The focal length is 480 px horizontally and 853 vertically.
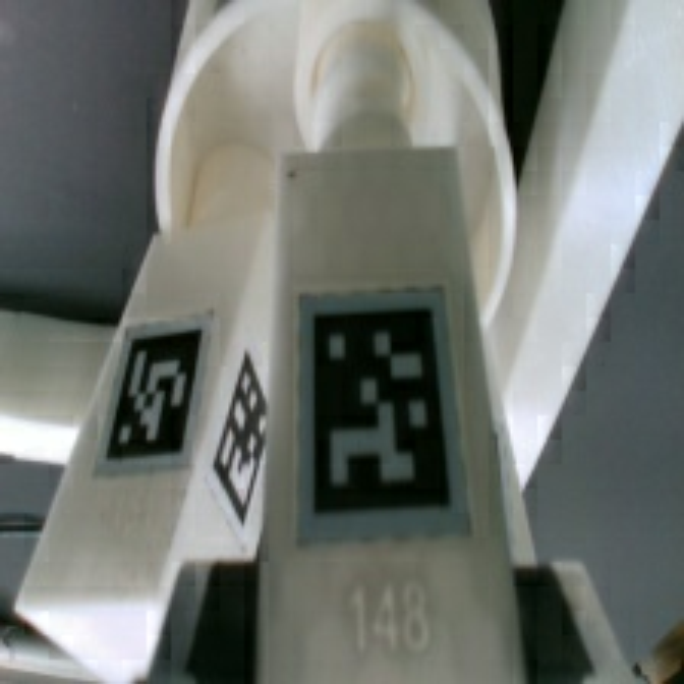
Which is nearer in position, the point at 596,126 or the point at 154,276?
the point at 596,126

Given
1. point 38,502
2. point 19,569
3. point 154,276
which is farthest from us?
point 19,569

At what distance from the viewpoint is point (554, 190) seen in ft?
0.440

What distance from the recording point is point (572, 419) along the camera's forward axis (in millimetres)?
229

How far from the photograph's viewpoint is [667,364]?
0.205 metres

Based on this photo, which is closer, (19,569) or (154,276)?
(154,276)

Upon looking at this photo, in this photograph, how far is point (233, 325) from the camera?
12.7cm

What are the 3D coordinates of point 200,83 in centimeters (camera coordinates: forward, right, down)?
(13.7, -4.2, -4.0)

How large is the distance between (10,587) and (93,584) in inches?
14.46

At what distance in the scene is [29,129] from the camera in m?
0.173

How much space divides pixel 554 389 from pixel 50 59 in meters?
0.178

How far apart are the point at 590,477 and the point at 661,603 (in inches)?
4.57

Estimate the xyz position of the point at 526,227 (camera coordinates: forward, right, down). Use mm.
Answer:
(152, 56, -19)

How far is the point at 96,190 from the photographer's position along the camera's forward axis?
184mm

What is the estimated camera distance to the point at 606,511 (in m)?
0.266

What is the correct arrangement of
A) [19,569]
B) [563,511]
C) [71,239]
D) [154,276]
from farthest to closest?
[19,569], [563,511], [71,239], [154,276]

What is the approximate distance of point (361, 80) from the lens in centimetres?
10.3

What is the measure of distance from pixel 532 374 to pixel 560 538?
0.151m

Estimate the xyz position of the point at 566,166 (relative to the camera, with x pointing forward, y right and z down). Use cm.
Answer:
(12.7, 5.8, -2.5)

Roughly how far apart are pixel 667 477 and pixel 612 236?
0.157 metres

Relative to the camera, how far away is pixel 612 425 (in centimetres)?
22.9

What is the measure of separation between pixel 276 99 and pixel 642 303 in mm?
147
